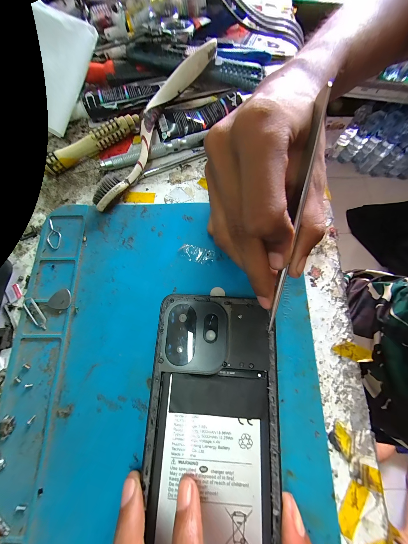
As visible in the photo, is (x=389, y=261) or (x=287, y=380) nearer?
(x=287, y=380)

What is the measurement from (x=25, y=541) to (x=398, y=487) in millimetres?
1401

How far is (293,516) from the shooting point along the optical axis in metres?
0.089

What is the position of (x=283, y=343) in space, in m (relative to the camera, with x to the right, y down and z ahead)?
(0.053, 0.047, 0.119)

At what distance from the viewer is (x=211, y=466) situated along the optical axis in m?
0.097

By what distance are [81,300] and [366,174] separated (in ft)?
5.408

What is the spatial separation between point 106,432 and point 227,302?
10.7 cm

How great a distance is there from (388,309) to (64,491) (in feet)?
1.368

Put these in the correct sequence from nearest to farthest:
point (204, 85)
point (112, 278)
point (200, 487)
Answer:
point (200, 487) → point (112, 278) → point (204, 85)

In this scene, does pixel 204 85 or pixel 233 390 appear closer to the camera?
pixel 233 390

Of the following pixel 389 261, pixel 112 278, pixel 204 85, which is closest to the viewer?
pixel 112 278

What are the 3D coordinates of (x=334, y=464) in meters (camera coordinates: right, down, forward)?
(0.075, 0.110, 0.104)

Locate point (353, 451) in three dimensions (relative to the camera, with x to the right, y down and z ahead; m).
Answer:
(0.087, 0.105, 0.105)

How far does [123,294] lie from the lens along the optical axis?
5.09 inches

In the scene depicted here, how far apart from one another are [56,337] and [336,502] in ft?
0.634

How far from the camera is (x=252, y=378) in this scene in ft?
0.355

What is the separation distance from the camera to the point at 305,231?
0.314ft

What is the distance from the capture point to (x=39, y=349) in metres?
0.120

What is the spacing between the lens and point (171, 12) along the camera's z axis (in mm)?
178

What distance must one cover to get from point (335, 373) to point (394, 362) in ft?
0.795

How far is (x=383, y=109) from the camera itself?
2.951ft

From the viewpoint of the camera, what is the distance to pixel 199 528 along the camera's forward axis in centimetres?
8.0

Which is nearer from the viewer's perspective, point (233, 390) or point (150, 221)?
point (233, 390)
